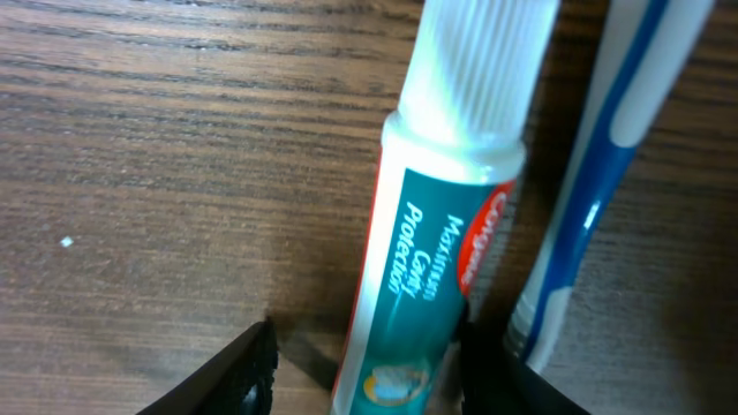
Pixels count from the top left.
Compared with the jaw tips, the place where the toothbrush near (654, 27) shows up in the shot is higher.
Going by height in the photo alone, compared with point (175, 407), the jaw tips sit higher.
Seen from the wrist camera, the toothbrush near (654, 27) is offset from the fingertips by 4.1 cm right.
